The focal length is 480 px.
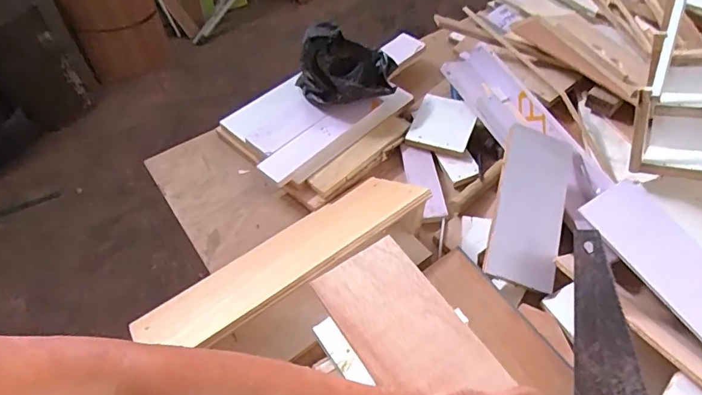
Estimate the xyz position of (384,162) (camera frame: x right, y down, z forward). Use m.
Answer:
(0.071, -0.073, 0.994)

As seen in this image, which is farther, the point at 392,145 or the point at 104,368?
the point at 392,145

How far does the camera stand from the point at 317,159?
37.75 inches

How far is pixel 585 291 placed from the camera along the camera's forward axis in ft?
2.350

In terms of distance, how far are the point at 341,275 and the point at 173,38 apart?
243.7cm

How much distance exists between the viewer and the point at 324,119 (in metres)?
1.010

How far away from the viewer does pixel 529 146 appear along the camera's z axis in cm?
86.7

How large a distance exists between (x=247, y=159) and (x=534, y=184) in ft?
1.864

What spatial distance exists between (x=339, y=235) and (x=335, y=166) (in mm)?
228

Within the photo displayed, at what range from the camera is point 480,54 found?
1.043 meters

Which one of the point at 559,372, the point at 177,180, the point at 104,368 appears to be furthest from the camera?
the point at 177,180

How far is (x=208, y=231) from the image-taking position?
892 millimetres

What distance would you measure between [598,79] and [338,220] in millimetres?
617

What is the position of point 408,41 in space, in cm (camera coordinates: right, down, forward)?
(14.0, -37.7, 117.0)

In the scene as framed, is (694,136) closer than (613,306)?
No

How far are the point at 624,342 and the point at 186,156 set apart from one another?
2.887 ft

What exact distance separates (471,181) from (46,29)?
186.7 centimetres

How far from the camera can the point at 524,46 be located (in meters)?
1.067

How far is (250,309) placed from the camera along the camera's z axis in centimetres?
66.9

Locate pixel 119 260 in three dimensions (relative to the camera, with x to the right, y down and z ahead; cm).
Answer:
(-90.8, 24.8, 190.3)

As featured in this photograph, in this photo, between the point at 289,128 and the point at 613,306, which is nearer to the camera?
the point at 613,306

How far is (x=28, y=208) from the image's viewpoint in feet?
6.256

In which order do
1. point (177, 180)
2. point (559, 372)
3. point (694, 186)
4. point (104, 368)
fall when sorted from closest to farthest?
1. point (104, 368)
2. point (559, 372)
3. point (694, 186)
4. point (177, 180)
